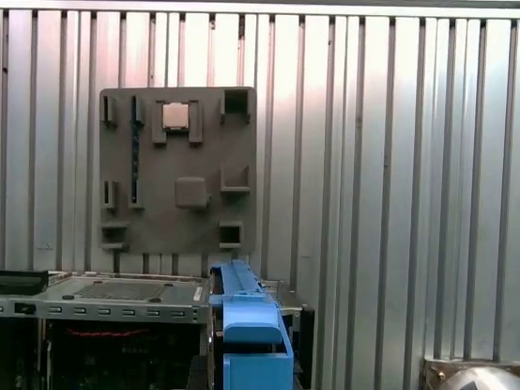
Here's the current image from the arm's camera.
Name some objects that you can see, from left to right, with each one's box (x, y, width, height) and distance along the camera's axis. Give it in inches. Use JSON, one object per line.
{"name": "black plastic part", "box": [99, 96, 18, 31], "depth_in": 18.6}
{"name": "black plastic part", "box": [189, 101, 14, 45], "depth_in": 19.1}
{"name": "black plastic part", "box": [220, 89, 32, 35], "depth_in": 18.7}

